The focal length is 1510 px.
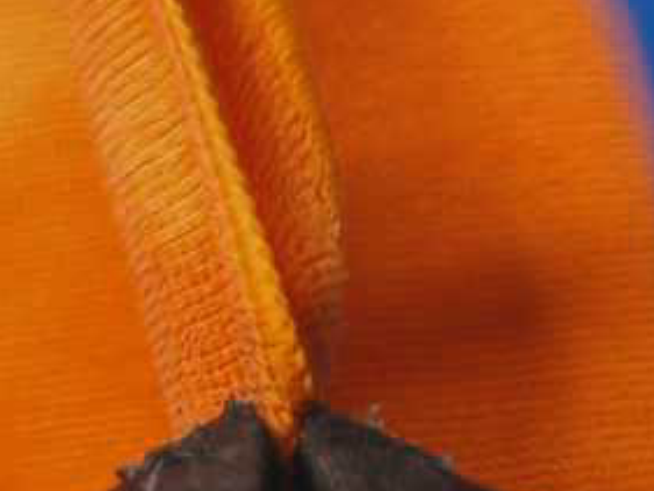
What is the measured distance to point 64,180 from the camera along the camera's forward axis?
0.245 metres

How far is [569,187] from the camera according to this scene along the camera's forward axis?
247 mm

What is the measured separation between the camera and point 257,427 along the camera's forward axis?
14.3cm

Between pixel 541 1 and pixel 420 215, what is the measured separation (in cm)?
4.7

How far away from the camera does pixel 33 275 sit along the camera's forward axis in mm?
238

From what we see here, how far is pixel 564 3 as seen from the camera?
264 mm

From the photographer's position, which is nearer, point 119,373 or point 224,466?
point 224,466

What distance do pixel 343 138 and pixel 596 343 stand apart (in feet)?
0.171

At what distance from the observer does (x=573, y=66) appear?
0.847 feet

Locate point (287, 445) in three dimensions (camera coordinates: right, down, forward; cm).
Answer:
(-0.4, 1.9, 14.1)

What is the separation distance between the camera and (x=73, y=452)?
227mm

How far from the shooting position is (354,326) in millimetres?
234

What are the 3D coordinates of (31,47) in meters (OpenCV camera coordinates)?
(-0.049, -0.033, 0.254)

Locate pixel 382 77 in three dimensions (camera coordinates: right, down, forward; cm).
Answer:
(0.9, -2.7, 25.5)

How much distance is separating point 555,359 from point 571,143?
0.039 meters

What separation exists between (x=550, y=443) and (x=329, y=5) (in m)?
0.084

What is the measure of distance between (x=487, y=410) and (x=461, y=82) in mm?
58

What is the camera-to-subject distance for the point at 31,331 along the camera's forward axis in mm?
235

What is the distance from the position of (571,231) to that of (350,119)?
0.131 ft
